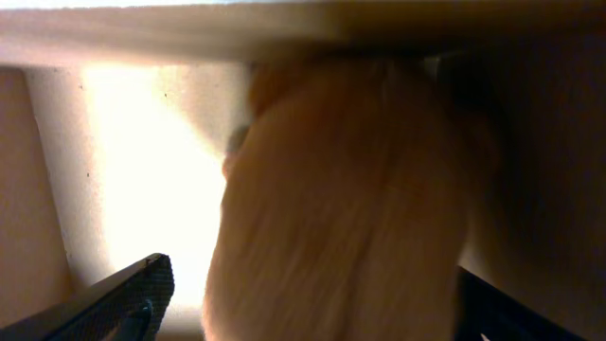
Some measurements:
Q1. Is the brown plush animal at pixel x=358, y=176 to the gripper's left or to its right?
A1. right

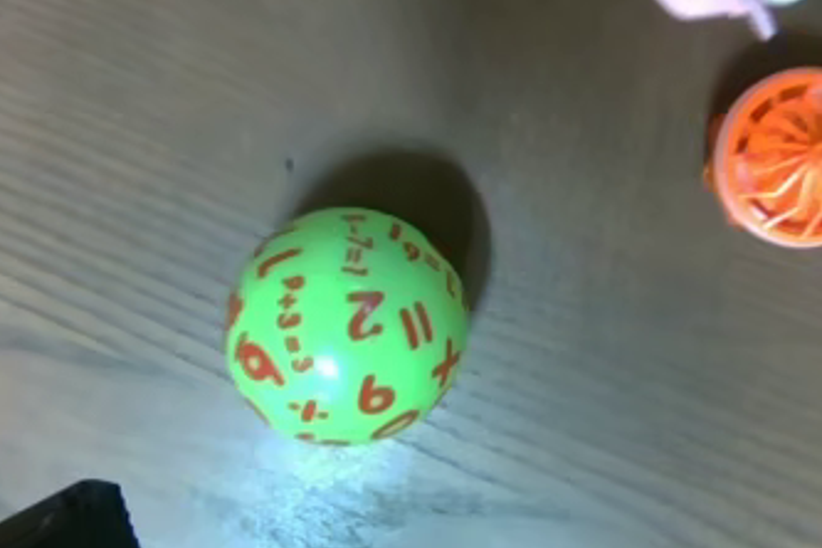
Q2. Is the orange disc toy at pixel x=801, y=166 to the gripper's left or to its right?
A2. right

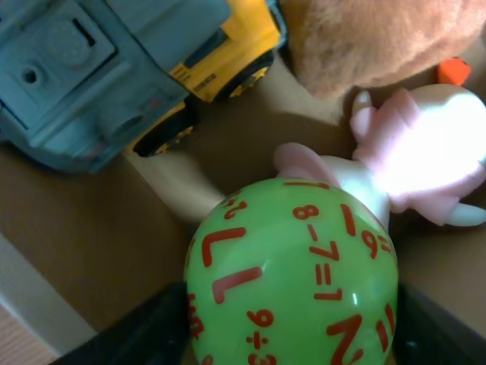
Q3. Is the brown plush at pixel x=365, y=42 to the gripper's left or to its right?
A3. right

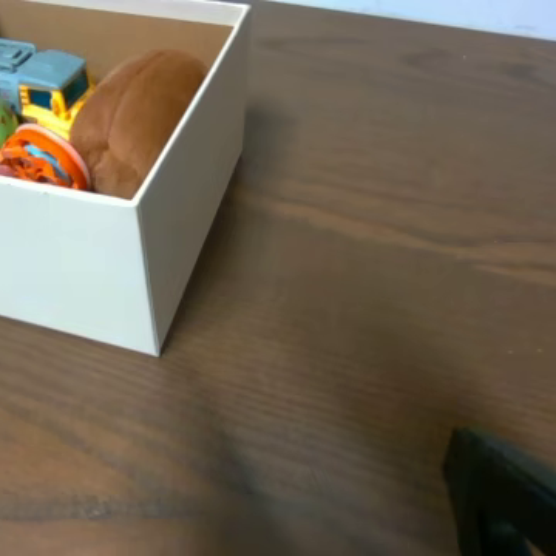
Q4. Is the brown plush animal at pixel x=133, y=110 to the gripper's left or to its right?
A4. left

